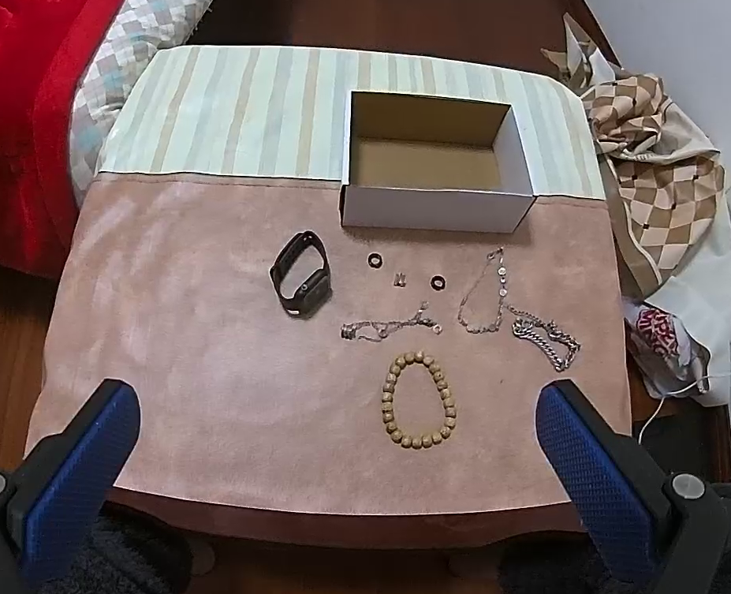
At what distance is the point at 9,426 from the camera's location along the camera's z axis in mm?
740

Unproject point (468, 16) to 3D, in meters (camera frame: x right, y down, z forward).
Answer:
(0.336, -0.866, 1.308)

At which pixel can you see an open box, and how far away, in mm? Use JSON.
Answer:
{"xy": [438, 203], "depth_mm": 428}

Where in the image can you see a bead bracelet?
(418,399)

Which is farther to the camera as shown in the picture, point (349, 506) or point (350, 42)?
point (350, 42)

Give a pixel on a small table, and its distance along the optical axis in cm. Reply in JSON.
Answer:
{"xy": [190, 338], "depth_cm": 41.2}

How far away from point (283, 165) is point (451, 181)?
179 millimetres

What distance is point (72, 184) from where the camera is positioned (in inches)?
19.55

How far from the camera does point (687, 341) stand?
0.727 metres

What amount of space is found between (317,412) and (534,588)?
396 mm

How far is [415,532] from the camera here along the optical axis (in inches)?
14.89

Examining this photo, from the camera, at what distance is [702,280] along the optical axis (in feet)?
2.582

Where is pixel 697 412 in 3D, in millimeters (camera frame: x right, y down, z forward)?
(712, 269, 843)

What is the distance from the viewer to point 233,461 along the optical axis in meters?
0.375

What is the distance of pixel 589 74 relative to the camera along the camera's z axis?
37.06 inches

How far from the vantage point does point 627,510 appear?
0.235 feet

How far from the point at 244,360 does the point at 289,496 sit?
0.403 feet

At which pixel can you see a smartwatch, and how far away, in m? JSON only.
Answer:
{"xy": [301, 274], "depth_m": 0.446}

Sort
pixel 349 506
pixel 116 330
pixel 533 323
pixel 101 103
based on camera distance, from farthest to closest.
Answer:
pixel 101 103 → pixel 533 323 → pixel 116 330 → pixel 349 506

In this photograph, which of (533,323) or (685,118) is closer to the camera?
(533,323)

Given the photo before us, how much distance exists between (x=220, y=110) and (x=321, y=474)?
16.02 inches
